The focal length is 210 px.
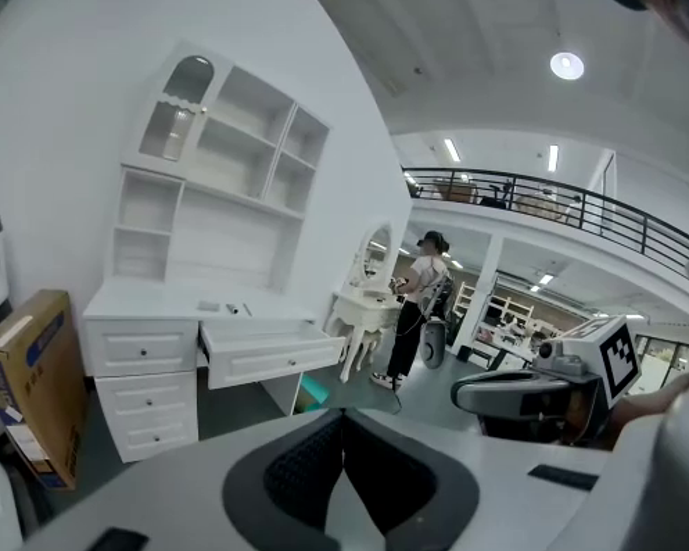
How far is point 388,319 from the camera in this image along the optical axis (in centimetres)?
210.2

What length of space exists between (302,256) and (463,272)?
15.535 ft

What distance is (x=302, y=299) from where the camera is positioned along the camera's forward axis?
5.867 ft

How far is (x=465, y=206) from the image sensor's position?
3991 millimetres

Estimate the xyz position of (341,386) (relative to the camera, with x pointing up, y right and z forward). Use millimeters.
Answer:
(-1038, -23, 1795)

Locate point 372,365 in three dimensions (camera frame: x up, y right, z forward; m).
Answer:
(-1.084, 0.342, 2.373)

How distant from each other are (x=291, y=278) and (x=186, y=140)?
0.95 m

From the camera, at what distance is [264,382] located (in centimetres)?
143.1

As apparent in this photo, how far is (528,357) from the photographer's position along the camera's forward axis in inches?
73.29

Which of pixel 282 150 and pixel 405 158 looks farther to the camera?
pixel 405 158

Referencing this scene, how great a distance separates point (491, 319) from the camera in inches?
163.38

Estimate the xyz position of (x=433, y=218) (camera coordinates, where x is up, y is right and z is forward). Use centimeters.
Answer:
(127.5, 192.8, 441.8)

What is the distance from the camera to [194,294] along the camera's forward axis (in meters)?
0.84

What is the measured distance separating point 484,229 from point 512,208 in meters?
0.83

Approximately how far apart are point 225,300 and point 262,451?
39.93 inches

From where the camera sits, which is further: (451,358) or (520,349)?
(451,358)

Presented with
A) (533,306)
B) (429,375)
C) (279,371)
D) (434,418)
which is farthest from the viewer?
(533,306)

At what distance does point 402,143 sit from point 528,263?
3947mm

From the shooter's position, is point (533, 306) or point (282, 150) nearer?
point (282, 150)

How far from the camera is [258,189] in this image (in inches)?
44.17

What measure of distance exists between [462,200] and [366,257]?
3.47 meters

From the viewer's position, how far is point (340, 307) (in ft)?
6.58

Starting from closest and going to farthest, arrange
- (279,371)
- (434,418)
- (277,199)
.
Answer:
(279,371) → (277,199) → (434,418)
